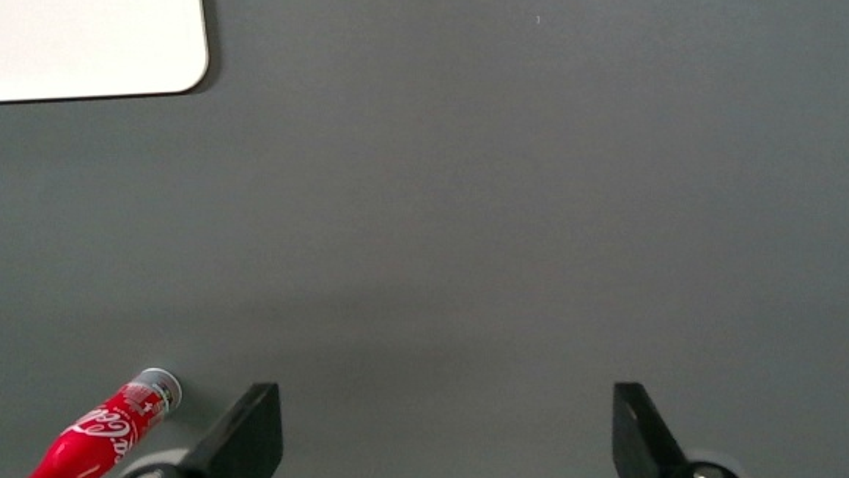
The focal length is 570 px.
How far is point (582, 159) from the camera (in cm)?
54.0
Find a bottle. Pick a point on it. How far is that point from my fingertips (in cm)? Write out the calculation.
Where the fingertips would meet: pixel (440, 393), depth ≈ 15.5 cm
Bottle: pixel (103, 436), depth ≈ 48.8 cm
Forward = object depth − fingertip depth = 48.8 − 15.5 = 33.3 cm
Right of the fingertips ≈ -31.6 cm
Down from the fingertips ≈ 15.4 cm
Distance = √(forward² + right² + down²) = √(33.3² + (-31.6)² + 15.4²) = 48.4 cm
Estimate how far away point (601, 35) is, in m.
0.522
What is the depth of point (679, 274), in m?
0.555
